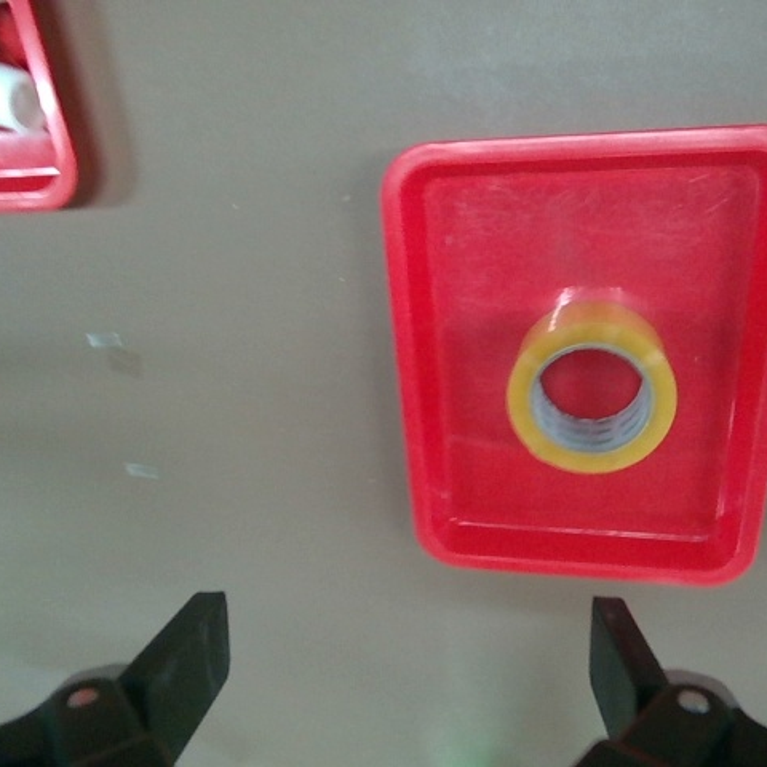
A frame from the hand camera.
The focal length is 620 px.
The straight-line distance between the gripper tips and the plain red tray located at (x=421, y=400) is 12.1 inches.
